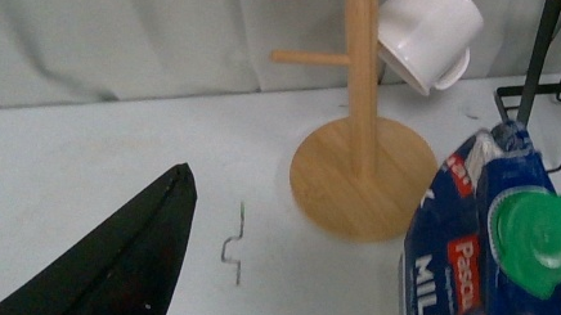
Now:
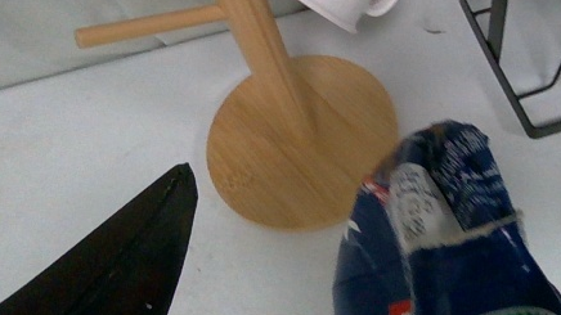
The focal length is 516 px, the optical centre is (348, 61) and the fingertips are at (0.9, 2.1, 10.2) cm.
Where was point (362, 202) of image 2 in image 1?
[440, 177]
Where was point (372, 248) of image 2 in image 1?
[441, 208]
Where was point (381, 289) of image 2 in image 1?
[443, 234]
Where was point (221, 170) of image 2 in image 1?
[300, 186]
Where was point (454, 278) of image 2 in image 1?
[506, 172]
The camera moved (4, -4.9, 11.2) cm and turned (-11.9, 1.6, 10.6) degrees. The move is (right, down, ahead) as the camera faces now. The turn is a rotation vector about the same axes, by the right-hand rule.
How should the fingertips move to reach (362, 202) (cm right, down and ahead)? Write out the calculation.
In image 1: (440, 177)
Lens distortion: small
Corrected for the turn = (440, 177) rotated by (11.9, -1.6, -10.6) degrees = (433, 51)
Parallax in y = 51 - 202 = -151 px
Pixels from centre = 51 - 61 = -10 px
Depth = (focal length * move down - pixels from centre * move ahead) / parallax = (516 * (-4.9) - (-10) * 11.2) / (-151) = (-2528.4 - (-112)) / (-151) = -2416.4 / (-151) = 16.0 cm
Right of the camera = (x - centre x) * depth / focal length = (362 - 348) * 16.0 / 516 = 0.4 cm
Down from the camera = (y - centre y) * depth / focal length = (202 - 61) * 16.0 / 516 = 4.4 cm
Offset = (right, down, depth) - fingertips = (0.4, 4.4, 16.0) - (0.9, 2.1, 10.2) = (-0.5, 2.3, 5.8) cm
Between the fingers? no
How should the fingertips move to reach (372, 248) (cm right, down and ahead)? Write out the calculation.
In image 1: (441, 208)
Lens distortion: small
Corrected for the turn = (441, 208) rotated by (11.9, -1.6, -10.6) degrees = (438, 80)
Parallax in y = 80 - 248 = -168 px
Pixels from centre = 80 - 61 = 19 px
Depth = (focal length * move down - pixels from centre * move ahead) / parallax = (516 * (-4.9) - 19 * 11.2) / (-168) = (-2528.4 - 212.8) / (-168) = -2741.2 / (-168) = 16.3 cm
Right of the camera = (x - centre x) * depth / focal length = (372 - 348) * 16.3 / 516 = 0.8 cm
Down from the camera = (y - centre y) * depth / focal length = (248 - 61) * 16.3 / 516 = 5.9 cm
Offset = (right, down, depth) - fingertips = (0.8, 5.9, 16.3) - (0.9, 2.1, 10.2) = (-0.1, 3.8, 6.1) cm
Between the fingers? no
